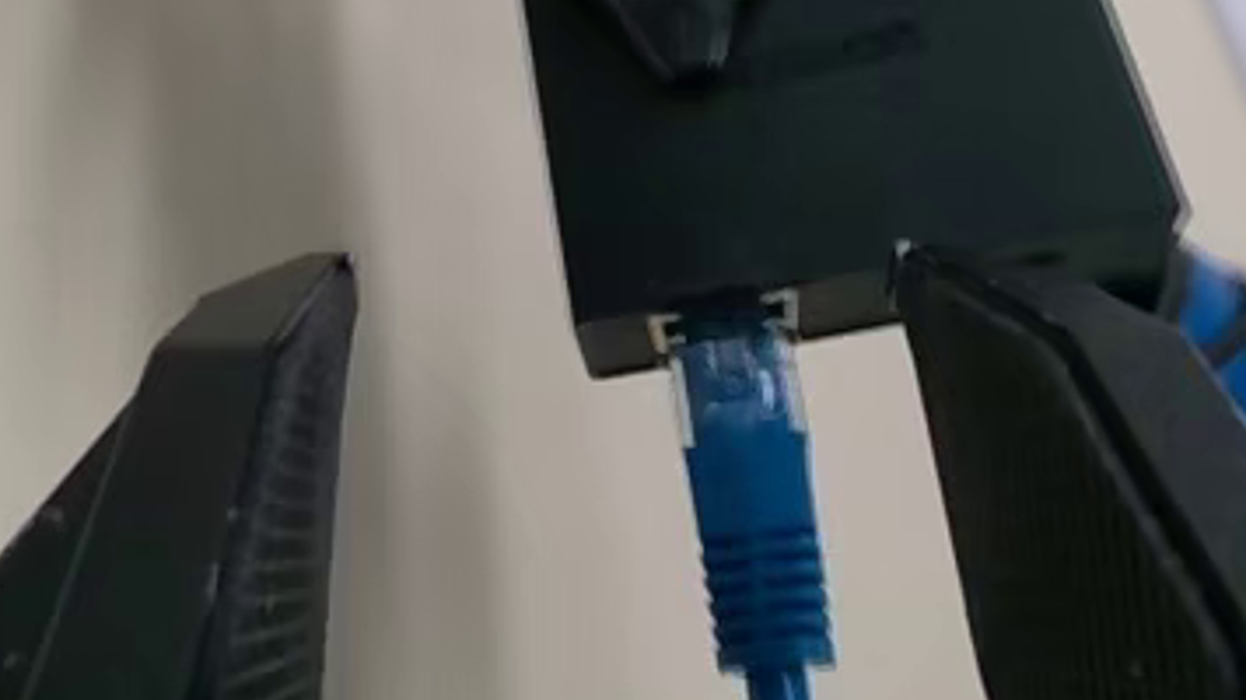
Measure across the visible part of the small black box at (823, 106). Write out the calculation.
Real size: about 5.6 cm
Edges: (552, 152), (1125, 56)
Size in pixels = sqrt((1125 - 552)^2 + (152 - 56)^2) = 581 px
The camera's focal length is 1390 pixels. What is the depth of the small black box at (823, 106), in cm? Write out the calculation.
Depth = focal length * real size / size in pixels = 1390 * 5.6 / 581 = 13.4 cm
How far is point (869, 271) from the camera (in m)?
0.128
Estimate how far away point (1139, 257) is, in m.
0.129
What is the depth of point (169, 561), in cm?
6.6
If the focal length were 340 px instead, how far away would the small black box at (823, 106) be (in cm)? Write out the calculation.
Depth = focal length * real size / size in pixels = 340 * 5.6 / 581 = 3.3 cm
